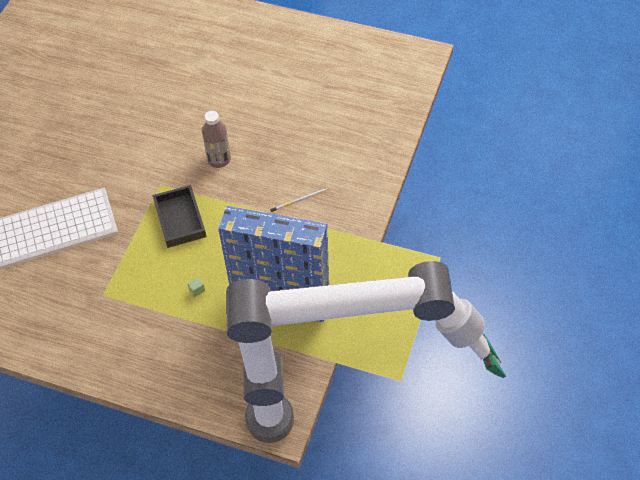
closer one (the tray at pixel (179, 216), the box at pixel (274, 249)) ... the box
farther from viewpoint the spot at pixel (31, 253) vs the spot at pixel (268, 233) ... the spot at pixel (31, 253)
range to the bottle at pixel (215, 141) ... 2.25 m
